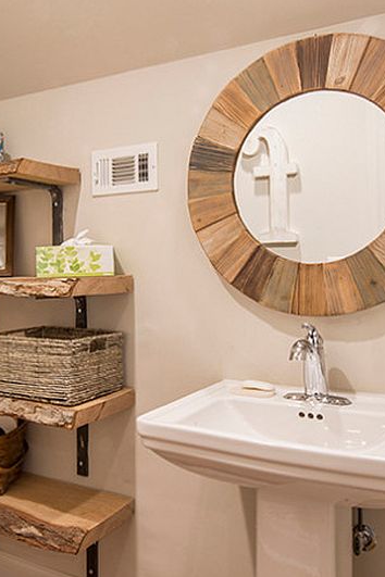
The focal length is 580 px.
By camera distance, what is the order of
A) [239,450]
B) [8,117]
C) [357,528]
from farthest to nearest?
1. [8,117]
2. [357,528]
3. [239,450]

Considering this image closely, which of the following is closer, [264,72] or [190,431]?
[190,431]

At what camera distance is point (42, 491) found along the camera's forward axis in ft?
6.39

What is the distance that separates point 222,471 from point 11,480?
3.46 ft

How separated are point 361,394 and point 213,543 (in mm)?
650

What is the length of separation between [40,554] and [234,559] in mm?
753

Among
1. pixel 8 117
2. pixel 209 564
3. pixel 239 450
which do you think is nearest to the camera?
pixel 239 450

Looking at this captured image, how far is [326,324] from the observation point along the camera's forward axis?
1.60 meters

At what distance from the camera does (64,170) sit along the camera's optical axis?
1.92 m

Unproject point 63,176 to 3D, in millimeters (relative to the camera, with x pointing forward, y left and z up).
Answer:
(1920, 437, 379)

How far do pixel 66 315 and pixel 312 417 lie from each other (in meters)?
0.94

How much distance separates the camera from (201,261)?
69.6 inches

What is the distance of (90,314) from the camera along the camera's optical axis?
1.97 metres

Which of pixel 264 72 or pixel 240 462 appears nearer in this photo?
pixel 240 462

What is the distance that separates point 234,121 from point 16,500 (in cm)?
135

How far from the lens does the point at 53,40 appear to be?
6.17 feet

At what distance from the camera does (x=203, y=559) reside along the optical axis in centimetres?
180

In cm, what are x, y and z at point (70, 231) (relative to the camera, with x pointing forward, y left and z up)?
(201, 43, 20)

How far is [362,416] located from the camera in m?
1.45

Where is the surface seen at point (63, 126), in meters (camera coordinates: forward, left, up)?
(2.01, 0.46, 0.57)

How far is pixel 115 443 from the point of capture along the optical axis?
1953 mm

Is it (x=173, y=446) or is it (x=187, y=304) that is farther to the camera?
(x=187, y=304)

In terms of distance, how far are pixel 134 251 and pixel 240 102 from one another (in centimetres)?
57
